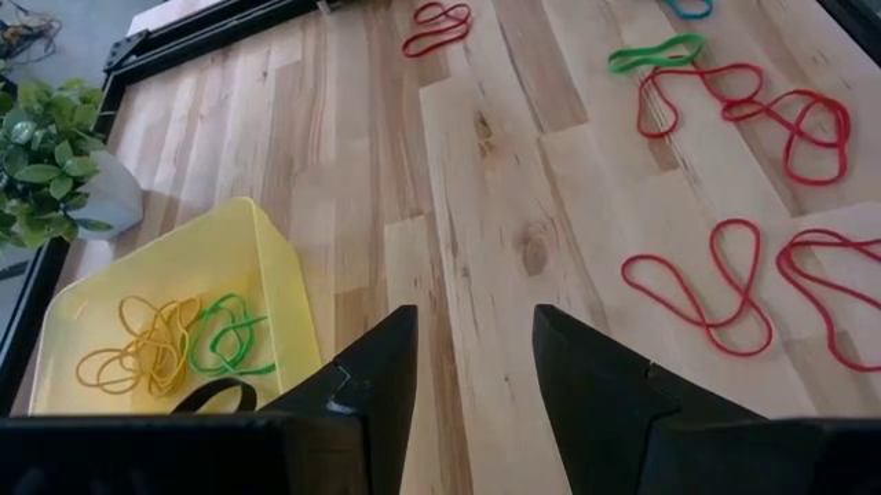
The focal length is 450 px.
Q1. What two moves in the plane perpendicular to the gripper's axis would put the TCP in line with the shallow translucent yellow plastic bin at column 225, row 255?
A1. Left: 7.5 inches / down: 2.8 inches

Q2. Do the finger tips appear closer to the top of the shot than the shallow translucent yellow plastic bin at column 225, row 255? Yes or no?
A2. No

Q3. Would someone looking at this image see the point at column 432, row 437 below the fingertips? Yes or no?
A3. Yes

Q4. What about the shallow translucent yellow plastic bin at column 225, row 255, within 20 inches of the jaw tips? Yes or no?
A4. Yes

